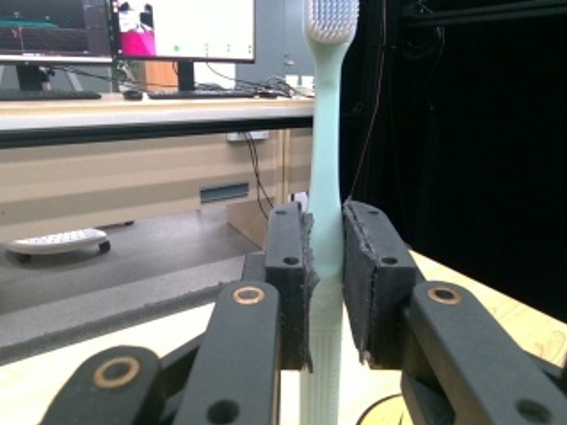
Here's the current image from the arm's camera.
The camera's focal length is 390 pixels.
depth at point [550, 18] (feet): 3.4
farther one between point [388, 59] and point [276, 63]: point [276, 63]
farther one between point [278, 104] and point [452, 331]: point [278, 104]
